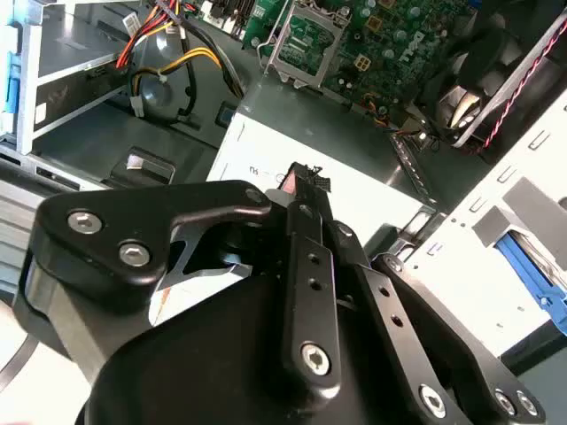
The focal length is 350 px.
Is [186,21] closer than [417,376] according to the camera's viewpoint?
No

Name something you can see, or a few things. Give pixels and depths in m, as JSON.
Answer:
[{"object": "disk", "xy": [524, 262], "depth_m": 0.333}]

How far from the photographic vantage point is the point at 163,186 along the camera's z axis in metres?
0.097

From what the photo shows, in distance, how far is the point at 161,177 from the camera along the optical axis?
22.3 cm

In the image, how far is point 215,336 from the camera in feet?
0.223

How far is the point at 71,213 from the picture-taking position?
7.3cm

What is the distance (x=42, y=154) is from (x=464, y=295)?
0.496m

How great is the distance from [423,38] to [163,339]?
315 mm

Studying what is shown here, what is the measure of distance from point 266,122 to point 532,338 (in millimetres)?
2053

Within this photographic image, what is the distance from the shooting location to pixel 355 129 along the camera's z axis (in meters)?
0.284

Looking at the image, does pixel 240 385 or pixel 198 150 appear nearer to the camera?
pixel 240 385

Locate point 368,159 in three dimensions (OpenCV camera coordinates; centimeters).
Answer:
(5.8, -3.4, 23.6)

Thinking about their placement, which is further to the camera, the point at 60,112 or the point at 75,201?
the point at 60,112

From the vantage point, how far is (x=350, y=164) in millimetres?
214

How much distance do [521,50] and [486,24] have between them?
51mm

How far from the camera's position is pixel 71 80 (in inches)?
9.24

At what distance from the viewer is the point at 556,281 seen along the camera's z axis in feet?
0.994

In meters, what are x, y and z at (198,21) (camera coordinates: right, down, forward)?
(-0.072, -0.161, 0.296)
